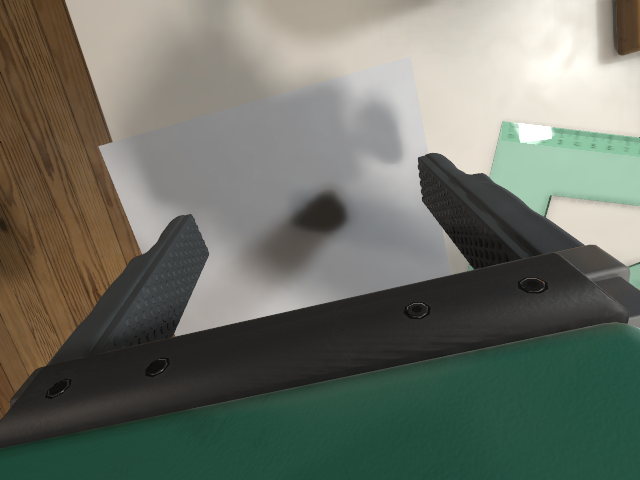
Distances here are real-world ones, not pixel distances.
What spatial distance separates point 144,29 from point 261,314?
0.190 meters

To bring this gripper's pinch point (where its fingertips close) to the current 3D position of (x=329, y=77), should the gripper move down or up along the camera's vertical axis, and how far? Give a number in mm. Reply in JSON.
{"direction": "up", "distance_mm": 80}

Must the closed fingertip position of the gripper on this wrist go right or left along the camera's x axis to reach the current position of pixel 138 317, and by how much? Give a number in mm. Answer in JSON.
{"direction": "left", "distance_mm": 52}

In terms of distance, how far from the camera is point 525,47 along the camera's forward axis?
214 millimetres

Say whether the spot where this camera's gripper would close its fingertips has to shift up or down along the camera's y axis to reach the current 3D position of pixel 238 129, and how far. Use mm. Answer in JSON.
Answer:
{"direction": "up", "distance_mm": 52}

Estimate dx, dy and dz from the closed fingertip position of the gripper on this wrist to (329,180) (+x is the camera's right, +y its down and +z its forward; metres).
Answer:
(0.012, -0.022, 0.052)

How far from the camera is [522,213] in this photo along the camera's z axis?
10.9 centimetres

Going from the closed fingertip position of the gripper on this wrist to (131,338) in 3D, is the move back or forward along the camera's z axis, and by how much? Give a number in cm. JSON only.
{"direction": "back", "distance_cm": 7.0}

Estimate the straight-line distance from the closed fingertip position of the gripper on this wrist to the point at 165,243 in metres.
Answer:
0.067

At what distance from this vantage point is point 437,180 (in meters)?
0.150

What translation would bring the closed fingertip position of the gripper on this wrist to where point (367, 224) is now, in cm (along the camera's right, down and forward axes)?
(3.7, 0.6, 5.9)

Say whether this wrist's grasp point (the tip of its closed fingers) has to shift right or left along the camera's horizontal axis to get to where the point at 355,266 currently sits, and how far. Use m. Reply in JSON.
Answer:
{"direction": "right", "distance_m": 0.030}

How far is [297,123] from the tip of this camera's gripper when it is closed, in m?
0.071

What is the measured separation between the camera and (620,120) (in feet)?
0.732

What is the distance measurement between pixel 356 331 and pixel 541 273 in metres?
0.036

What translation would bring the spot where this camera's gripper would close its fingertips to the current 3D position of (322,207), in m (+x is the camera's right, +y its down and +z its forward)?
(0.007, -0.005, 0.057)

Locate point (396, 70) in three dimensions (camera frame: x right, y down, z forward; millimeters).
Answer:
(45, -99, 219)

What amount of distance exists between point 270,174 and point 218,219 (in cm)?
4.6

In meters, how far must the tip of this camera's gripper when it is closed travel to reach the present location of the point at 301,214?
0.059

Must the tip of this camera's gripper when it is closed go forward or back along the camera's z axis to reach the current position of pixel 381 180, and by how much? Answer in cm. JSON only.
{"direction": "forward", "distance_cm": 5.1}
